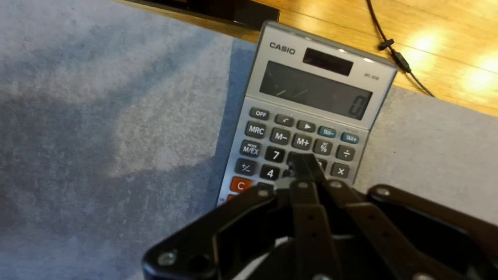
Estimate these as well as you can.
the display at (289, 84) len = 8.2 centimetres
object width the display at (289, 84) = 2.2 centimetres
